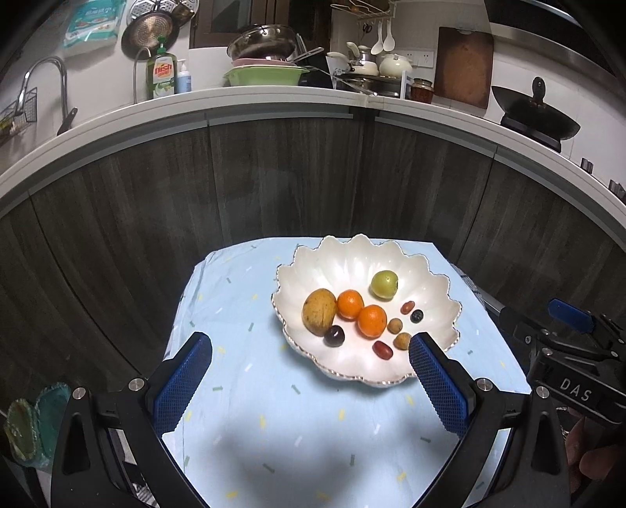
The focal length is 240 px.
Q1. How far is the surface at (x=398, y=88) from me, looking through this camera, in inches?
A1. Depth: 31.1 in.

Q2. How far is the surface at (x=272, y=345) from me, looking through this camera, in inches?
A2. Depth: 13.0 in.

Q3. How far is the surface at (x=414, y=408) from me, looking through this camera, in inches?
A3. Depth: 10.1 in.

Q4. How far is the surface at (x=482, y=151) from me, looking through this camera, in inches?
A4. Depth: 14.8 in.

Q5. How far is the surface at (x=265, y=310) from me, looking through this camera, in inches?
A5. Depth: 14.9 in.

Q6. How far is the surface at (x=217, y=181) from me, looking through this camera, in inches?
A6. Depth: 18.0 in.

